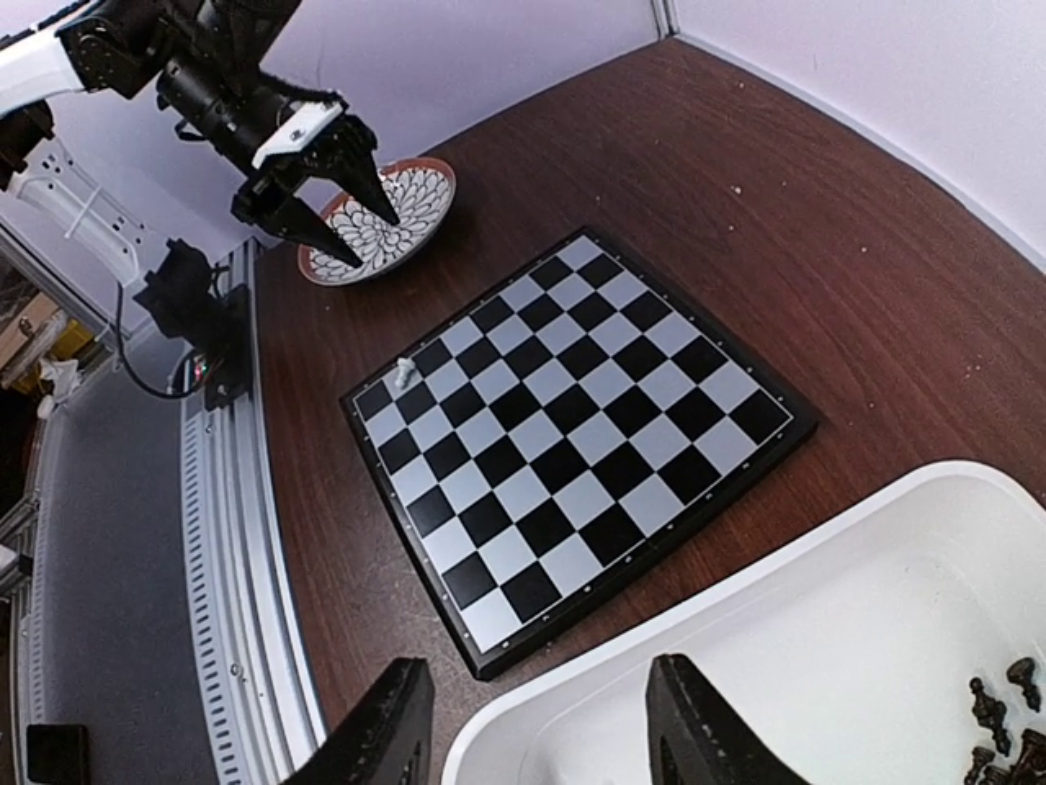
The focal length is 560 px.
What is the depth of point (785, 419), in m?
0.345
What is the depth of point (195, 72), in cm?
27.4
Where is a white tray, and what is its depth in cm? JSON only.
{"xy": [844, 645], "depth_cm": 27.1}
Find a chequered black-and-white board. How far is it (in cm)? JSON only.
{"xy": [579, 421], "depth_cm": 39.5}
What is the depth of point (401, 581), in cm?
38.8
